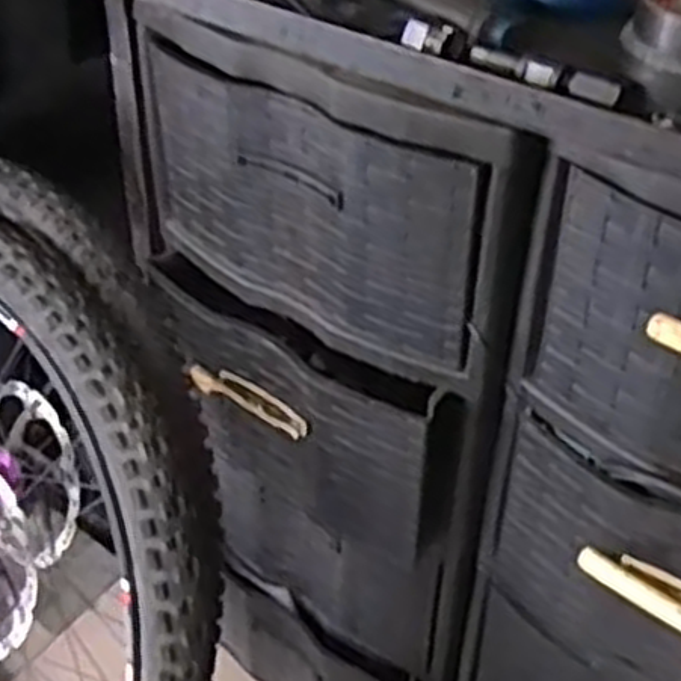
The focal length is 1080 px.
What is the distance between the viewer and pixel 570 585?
33.15 inches

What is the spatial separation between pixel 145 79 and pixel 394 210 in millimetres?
252

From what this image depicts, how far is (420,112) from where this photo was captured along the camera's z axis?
668 millimetres

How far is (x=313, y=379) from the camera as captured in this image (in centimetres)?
84.4

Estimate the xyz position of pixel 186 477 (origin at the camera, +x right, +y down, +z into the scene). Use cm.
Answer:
(-11.9, 10.5, 83.0)

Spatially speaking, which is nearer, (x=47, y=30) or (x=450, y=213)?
(x=450, y=213)

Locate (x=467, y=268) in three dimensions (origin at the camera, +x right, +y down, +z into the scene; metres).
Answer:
(0.084, -0.050, 0.739)

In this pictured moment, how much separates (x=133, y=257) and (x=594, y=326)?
1.365 ft

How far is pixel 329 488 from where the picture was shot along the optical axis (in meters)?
0.929

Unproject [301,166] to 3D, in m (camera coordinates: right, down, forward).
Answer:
(-0.029, -0.125, 0.769)

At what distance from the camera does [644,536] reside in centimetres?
76.5

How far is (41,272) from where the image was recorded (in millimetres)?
861

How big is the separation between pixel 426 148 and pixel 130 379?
0.298 meters

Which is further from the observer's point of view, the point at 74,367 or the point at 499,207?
the point at 74,367

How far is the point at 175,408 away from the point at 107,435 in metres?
0.075

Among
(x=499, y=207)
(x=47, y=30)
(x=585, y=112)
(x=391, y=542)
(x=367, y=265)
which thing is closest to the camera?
(x=585, y=112)

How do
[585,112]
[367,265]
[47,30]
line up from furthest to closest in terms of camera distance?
[47,30], [367,265], [585,112]

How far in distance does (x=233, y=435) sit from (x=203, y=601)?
0.583ft

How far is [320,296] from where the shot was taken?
836 mm

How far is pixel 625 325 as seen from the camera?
0.691 m

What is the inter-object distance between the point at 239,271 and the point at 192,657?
299 mm

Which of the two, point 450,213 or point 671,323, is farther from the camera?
point 450,213

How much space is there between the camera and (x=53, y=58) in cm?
112.9
